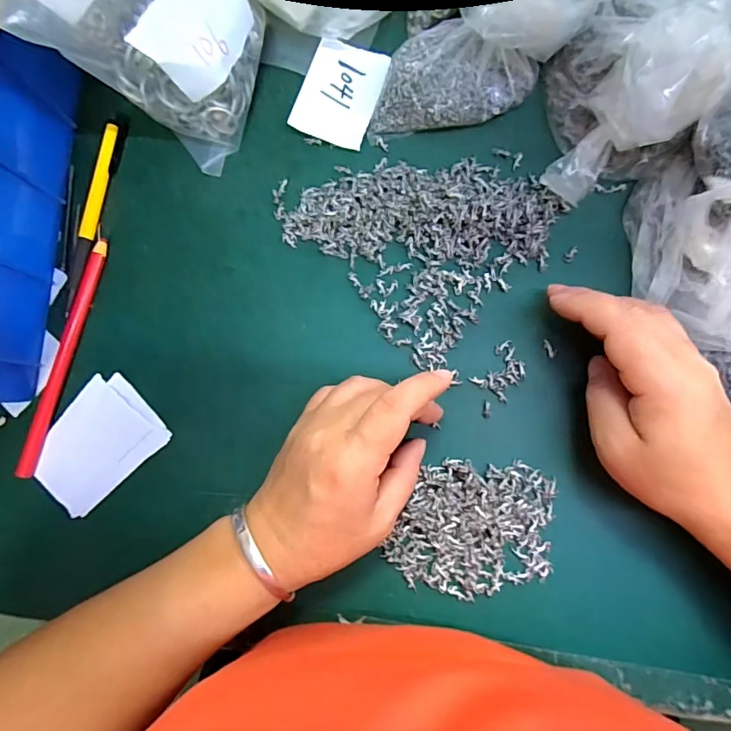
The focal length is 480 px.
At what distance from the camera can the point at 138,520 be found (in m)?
0.303

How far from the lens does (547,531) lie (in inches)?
11.12

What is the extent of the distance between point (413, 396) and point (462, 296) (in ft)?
0.317

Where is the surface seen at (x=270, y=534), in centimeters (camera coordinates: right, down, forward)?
(-4.7, 8.4, 23.8)

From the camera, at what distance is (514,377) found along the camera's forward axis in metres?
0.295

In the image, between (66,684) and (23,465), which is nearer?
(66,684)

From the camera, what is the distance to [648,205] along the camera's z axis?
286 millimetres

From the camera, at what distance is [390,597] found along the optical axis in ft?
0.940

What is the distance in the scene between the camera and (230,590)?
0.232m

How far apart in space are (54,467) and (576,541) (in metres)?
0.326

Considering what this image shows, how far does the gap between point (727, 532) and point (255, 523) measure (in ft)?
0.743

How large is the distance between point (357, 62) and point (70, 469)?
32.8cm

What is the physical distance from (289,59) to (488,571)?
0.353 meters

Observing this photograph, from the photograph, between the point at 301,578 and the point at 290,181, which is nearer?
the point at 301,578

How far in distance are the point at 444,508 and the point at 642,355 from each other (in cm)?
13.5

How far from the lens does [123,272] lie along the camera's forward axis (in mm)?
317

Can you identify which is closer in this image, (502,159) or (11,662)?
(11,662)

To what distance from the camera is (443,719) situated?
0.609 ft

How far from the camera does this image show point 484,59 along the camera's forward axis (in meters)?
0.297

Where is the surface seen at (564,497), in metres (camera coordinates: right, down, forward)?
(0.119, 0.079, 0.286)

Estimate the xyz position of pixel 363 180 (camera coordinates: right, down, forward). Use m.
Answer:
(-0.001, -0.121, 0.314)
